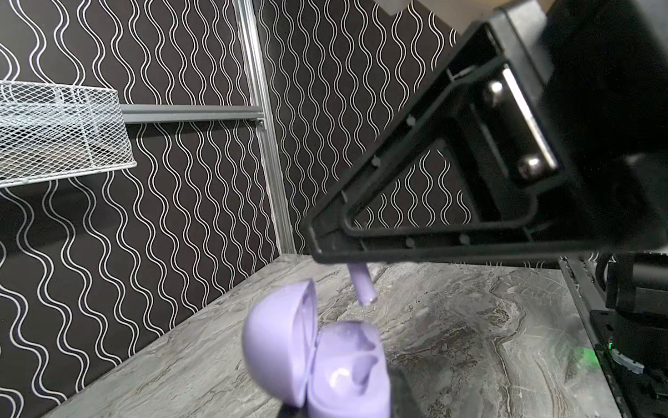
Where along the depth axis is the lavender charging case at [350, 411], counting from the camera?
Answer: 6.6 centimetres from the camera.
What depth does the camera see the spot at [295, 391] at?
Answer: Around 7.1 centimetres.
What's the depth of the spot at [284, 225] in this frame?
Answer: 96.9 centimetres from the camera.
